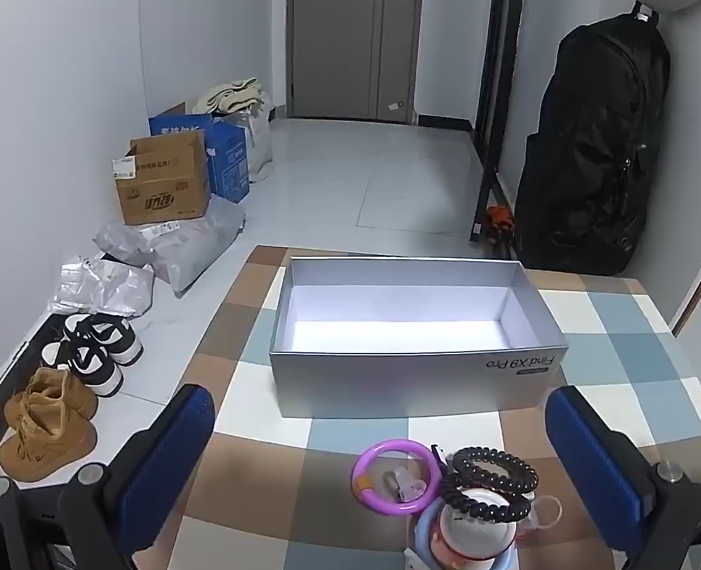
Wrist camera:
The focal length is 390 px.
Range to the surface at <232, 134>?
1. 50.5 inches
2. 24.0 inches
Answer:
1.
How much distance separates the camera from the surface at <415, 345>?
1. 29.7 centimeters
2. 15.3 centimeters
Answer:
1.
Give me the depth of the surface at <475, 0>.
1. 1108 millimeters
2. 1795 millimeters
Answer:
2.
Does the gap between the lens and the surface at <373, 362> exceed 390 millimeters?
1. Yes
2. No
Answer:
2.
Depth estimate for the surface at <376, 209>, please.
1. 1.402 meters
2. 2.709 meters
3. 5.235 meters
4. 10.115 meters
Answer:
1.
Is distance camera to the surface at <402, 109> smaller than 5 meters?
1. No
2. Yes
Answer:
2.
